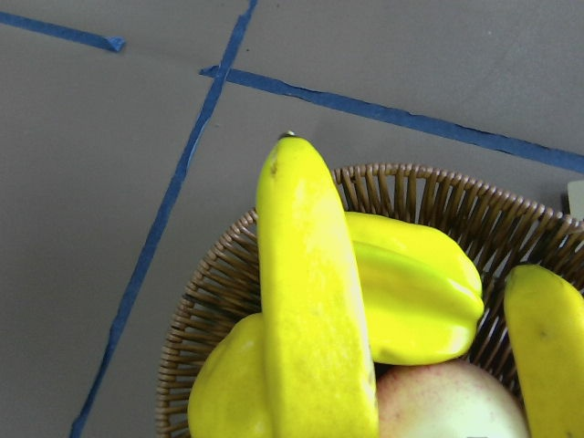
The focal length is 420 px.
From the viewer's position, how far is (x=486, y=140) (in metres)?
0.248

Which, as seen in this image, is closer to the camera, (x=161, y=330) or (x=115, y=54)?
(x=161, y=330)

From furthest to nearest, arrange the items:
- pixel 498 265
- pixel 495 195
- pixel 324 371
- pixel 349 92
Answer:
pixel 349 92
pixel 498 265
pixel 495 195
pixel 324 371

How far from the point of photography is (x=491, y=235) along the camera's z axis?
0.210m

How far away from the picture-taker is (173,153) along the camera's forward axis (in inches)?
11.75

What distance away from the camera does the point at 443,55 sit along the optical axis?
26.4 cm

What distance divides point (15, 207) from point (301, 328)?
0.288 metres

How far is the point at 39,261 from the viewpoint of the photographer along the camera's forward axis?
12.26 inches

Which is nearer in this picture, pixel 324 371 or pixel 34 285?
pixel 324 371

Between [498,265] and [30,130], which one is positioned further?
[30,130]

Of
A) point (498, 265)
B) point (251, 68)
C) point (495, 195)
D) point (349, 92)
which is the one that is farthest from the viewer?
point (251, 68)

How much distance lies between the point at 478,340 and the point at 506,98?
142 mm

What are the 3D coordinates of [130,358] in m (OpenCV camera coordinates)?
(-0.108, 0.093, 0.280)

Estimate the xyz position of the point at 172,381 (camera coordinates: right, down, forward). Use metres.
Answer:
(-0.064, 0.087, 0.223)

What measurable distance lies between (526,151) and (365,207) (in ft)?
0.334

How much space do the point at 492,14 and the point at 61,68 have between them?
319mm

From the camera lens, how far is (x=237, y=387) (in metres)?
0.177

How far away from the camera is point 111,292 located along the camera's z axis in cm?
29.2

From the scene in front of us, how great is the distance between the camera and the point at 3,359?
30.4 cm

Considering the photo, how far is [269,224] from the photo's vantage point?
154 millimetres

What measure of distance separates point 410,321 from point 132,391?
19.4 centimetres

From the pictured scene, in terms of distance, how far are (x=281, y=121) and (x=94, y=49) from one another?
0.171 meters

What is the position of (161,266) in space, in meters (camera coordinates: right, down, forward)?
(-0.089, 0.033, 0.286)
